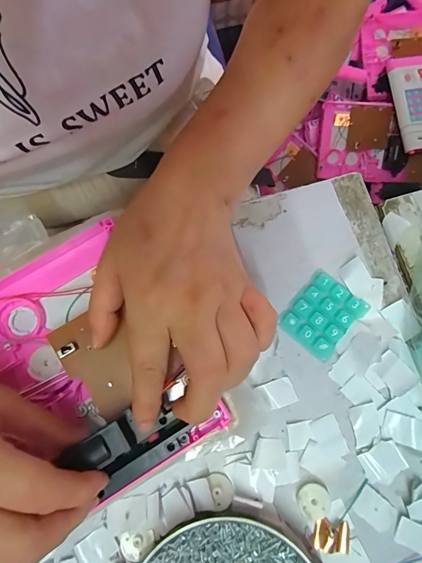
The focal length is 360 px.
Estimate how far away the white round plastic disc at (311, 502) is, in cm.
25.5
